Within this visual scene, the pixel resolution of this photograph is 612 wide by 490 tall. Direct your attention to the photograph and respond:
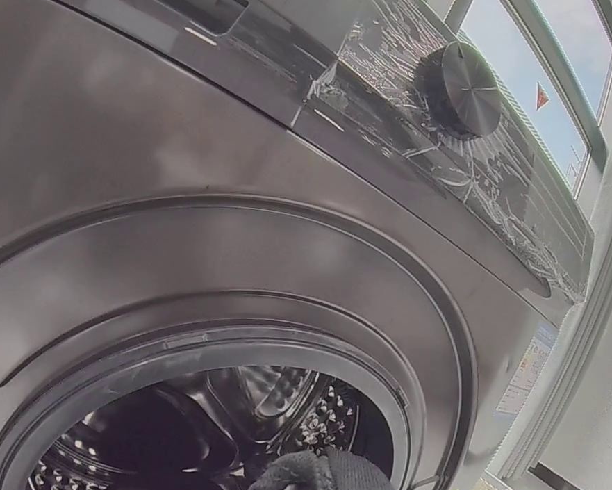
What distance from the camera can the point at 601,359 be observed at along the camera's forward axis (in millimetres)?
1782

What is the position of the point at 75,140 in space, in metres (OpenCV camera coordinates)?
(-0.094, -0.044, 0.132)

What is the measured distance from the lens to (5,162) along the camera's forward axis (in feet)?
0.400

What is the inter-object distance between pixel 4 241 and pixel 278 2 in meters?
0.154

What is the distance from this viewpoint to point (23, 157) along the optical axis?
0.409 feet

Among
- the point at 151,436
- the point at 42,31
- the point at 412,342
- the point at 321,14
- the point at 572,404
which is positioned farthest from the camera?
the point at 572,404

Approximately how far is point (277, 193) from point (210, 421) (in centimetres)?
46.4

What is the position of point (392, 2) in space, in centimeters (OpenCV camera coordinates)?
(4.6, -13.7, 17.8)

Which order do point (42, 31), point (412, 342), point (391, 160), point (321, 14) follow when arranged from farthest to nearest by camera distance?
1. point (412, 342)
2. point (391, 160)
3. point (321, 14)
4. point (42, 31)

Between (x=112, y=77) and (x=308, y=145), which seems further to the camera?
(x=308, y=145)

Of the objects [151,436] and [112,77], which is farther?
[151,436]

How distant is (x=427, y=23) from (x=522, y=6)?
5.329 feet

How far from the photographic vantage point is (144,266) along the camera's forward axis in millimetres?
159

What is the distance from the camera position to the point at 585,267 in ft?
1.082

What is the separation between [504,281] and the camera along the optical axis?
0.263m

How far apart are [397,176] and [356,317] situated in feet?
0.292

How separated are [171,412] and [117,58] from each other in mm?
484

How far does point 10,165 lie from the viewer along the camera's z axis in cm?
12.3

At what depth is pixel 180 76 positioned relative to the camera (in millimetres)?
143

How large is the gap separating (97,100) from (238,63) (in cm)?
6.1

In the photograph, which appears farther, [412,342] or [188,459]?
[188,459]

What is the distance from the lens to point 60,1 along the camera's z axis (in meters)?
0.116

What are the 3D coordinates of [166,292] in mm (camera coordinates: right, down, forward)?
(-67, 22, 167)
